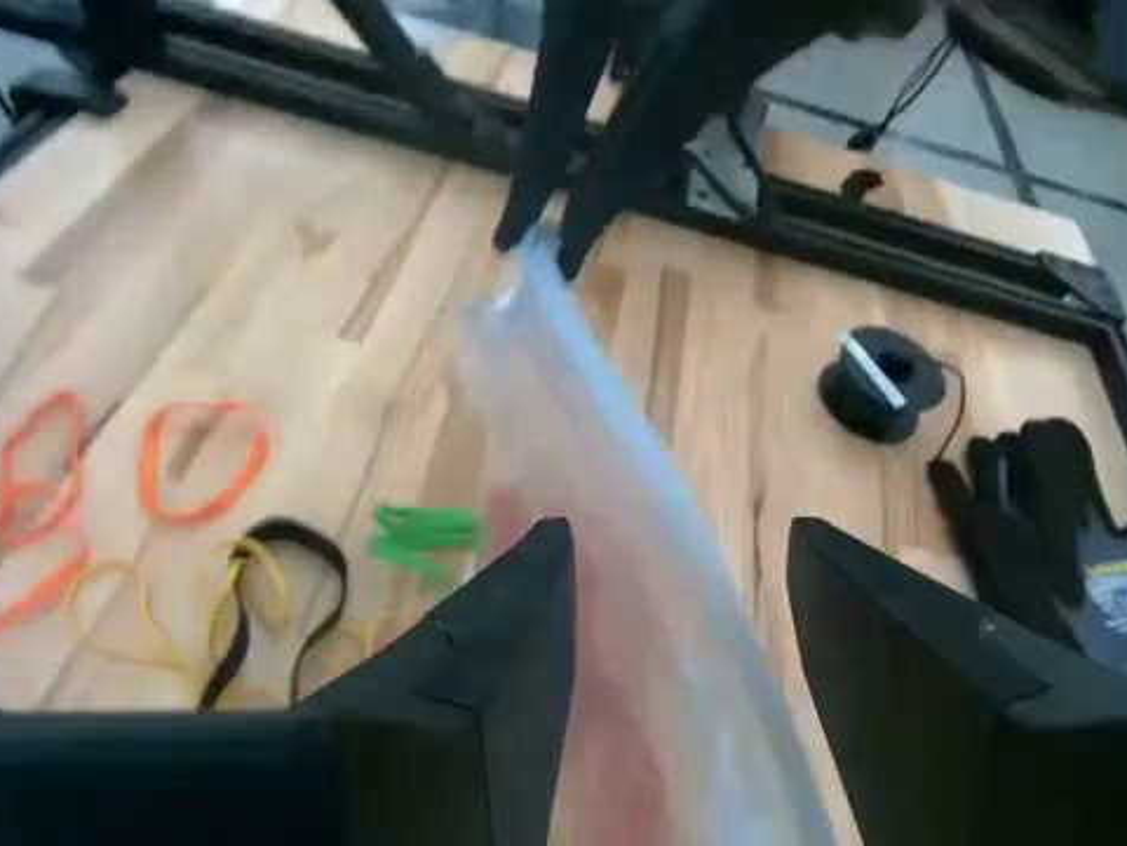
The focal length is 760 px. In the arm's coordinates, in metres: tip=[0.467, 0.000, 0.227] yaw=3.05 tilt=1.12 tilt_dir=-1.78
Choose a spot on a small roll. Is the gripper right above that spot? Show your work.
Small roll: at (895, 372)
Spot straight below the gripper: below the picture
Error right in the picture ≈ 0.211 m
Error up in the picture ≈ 0.281 m
Picture right, in the arm's axes = (cos(yaw), sin(yaw)) = (cos(3.05), sin(3.05)) = (-0.996, 0.091)
Picture up, in the arm's axes = (-sin(yaw), cos(yaw)) = (-0.091, -0.996)
Move = error right × picture right + error up × picture up = 0.211 × (-0.996, 0.091) + 0.281 × (-0.091, -0.996) = (-0.236, -0.261) m
Target = tip + move = (0.467, 0.000) + (-0.236, -0.261) = (0.231, -0.261) m
Length of the move = √((-0.236)² + (-0.261)²) = 0.352 m
Lined up (within 0.02 m)? 0.352 ≥ 0.02, so no
